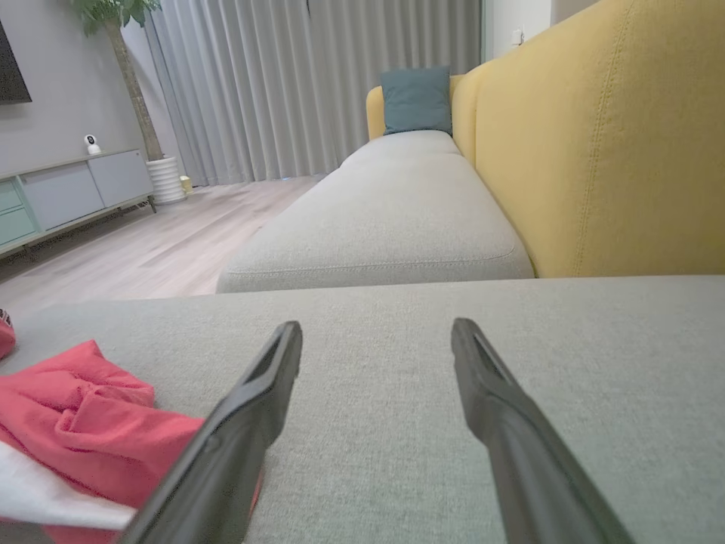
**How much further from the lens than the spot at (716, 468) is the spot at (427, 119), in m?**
Roughly 2.40 meters.

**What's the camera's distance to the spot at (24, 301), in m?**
Roughly 1.63 meters.

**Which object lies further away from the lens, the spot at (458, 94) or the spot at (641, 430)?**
The spot at (458, 94).

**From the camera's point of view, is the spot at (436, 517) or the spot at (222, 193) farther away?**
The spot at (222, 193).

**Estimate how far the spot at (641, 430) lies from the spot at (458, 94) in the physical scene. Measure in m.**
Roughly 2.31 meters.

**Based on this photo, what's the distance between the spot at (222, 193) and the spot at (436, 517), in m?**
Roughly 3.70 meters.

